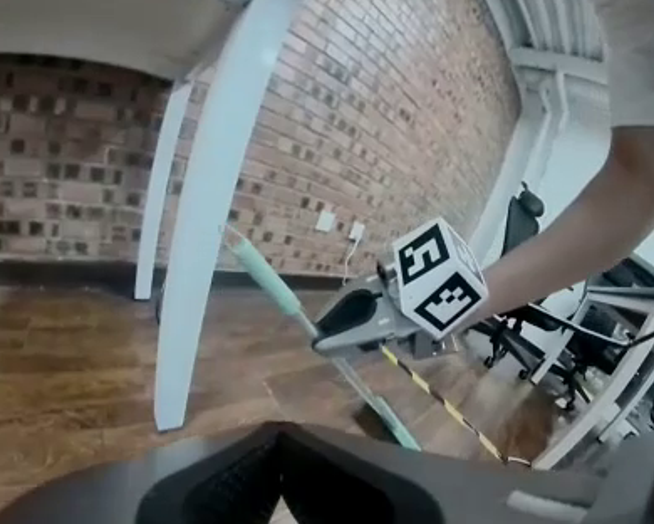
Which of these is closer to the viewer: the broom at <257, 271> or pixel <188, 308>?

the broom at <257, 271>

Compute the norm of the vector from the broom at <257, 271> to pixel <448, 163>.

77.8 in

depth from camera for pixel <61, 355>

14.5 in

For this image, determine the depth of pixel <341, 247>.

55.3 in

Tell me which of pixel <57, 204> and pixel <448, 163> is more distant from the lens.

pixel <448, 163>

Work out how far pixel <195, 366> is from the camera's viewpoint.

22.0 in

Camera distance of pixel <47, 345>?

14.3 in

